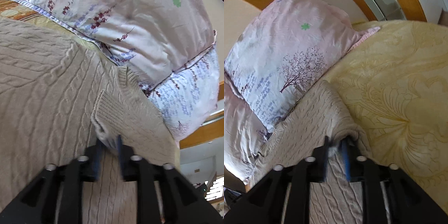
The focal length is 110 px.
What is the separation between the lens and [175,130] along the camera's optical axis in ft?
1.23

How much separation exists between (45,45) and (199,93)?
0.44 m

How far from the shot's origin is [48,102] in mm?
89

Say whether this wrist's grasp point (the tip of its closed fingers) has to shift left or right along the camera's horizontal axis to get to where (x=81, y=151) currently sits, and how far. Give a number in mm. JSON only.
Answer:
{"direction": "left", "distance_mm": 28}

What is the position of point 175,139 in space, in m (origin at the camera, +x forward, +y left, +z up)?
(0.454, -0.318, -0.136)

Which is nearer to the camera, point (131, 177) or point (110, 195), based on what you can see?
point (131, 177)

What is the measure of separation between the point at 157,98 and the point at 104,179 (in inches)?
10.09

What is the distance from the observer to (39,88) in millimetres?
84

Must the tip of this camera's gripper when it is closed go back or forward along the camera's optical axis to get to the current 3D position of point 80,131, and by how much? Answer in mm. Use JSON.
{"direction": "back", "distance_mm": 22}

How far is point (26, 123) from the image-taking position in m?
0.07

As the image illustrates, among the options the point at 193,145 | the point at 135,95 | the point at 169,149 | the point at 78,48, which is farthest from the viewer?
the point at 193,145

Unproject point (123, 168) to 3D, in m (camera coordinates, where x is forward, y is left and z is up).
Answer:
(0.071, -0.009, -0.042)

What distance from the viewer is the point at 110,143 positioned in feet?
0.42

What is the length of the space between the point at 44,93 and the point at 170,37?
254 millimetres

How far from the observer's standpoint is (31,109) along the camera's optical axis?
7.3 cm

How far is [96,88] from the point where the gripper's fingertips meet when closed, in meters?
0.07

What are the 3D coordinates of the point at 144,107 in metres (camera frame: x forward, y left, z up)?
(0.259, -0.082, 0.012)

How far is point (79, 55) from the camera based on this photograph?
135 millimetres

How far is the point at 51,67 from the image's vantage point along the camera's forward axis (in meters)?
0.10

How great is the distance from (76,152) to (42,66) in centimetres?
10.0

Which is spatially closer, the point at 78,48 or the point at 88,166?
the point at 88,166

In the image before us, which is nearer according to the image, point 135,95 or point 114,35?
point 114,35

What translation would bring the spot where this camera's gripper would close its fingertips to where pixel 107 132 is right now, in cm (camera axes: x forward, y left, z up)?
(0.0, 0.2, 1.0)

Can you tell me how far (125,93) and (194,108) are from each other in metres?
0.29

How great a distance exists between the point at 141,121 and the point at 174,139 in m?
0.37

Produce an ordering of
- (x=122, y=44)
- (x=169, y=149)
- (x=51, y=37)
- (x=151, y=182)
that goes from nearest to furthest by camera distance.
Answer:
(x=151, y=182)
(x=51, y=37)
(x=122, y=44)
(x=169, y=149)

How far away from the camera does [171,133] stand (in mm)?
414
